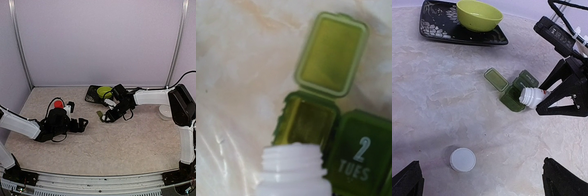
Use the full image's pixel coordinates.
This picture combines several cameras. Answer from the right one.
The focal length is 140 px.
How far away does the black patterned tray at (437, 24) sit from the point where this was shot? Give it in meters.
roughly 0.278 meters
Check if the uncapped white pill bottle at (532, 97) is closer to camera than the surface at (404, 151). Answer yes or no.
no
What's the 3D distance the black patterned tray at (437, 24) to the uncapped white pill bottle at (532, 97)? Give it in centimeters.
roughly 25.2 centimeters
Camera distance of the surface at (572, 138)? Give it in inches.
roughly 10.3 inches
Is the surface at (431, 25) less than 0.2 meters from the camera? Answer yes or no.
no
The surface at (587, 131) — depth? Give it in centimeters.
roughly 30.0 centimeters
